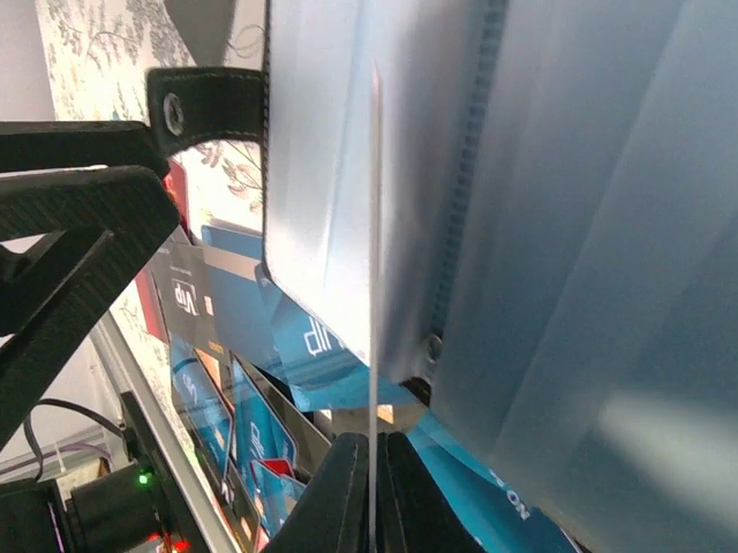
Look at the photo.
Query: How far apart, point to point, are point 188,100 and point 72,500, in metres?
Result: 0.373 m
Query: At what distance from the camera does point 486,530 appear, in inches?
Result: 4.4 in
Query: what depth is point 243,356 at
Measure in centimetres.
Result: 20.6 cm
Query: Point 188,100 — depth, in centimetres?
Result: 13.0 cm
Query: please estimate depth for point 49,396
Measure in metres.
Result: 0.647 m
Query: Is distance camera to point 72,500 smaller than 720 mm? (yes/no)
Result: yes
